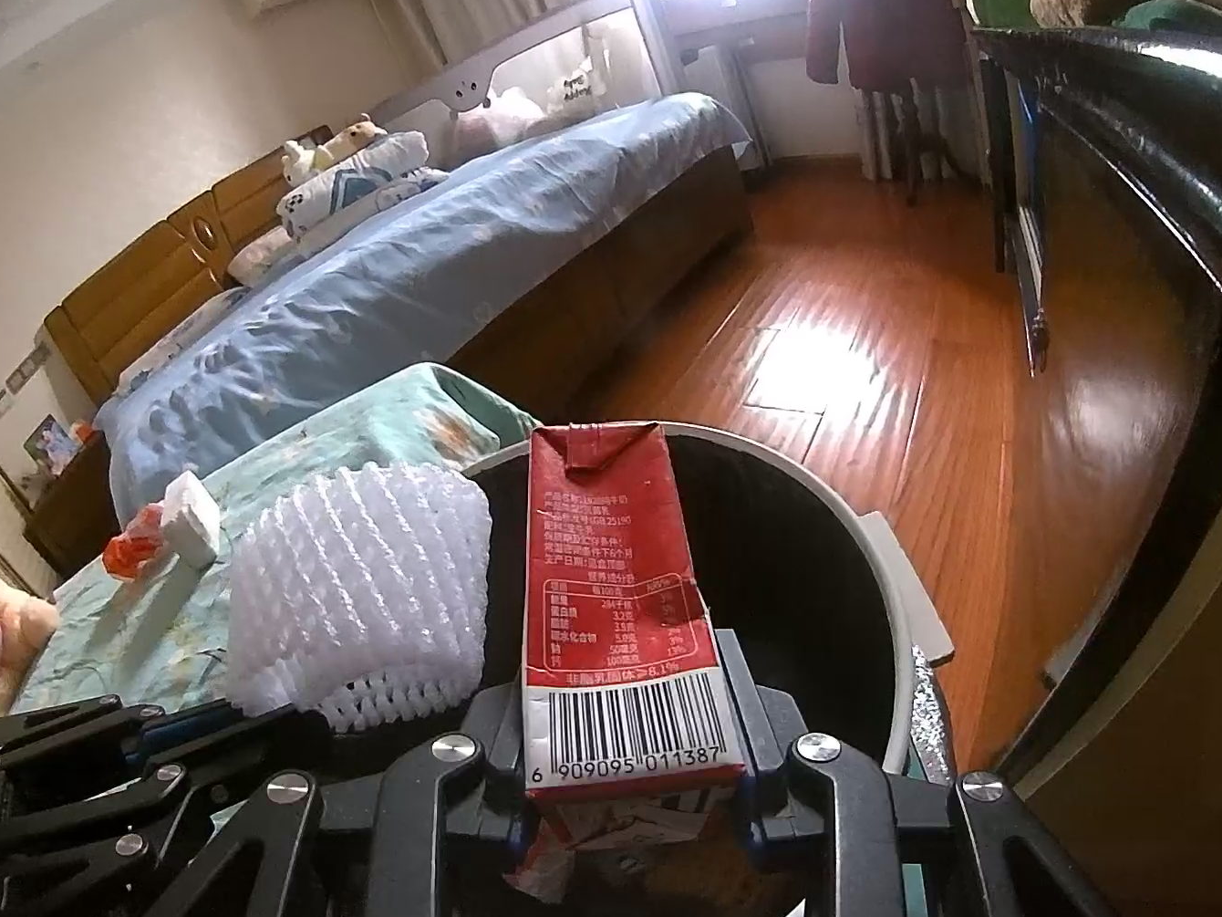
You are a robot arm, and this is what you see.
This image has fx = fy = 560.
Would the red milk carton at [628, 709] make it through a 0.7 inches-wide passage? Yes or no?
no
